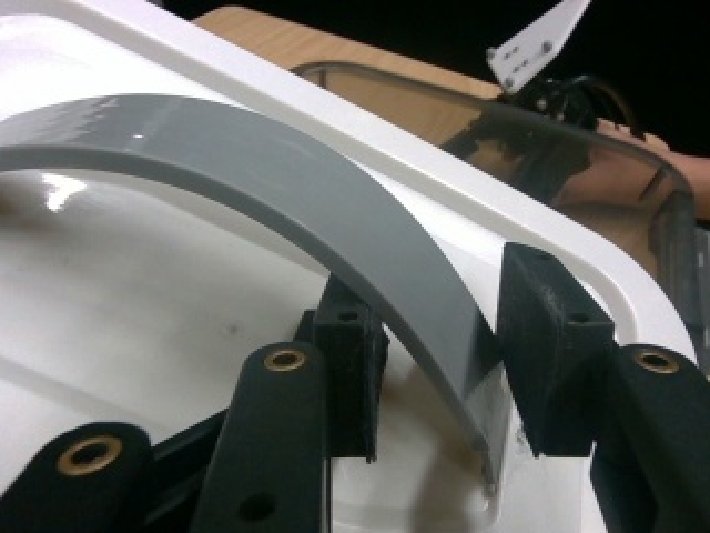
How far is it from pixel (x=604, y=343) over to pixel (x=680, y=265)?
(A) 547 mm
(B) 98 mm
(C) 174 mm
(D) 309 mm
C
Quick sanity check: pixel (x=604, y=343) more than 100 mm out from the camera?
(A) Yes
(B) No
B
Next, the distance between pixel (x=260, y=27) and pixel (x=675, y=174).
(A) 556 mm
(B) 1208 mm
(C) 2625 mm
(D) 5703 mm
A
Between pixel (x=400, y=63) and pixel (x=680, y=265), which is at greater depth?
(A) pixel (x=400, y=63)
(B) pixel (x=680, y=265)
A
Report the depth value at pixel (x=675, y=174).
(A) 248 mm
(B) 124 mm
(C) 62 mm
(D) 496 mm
A
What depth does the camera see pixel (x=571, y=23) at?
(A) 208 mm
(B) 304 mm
B
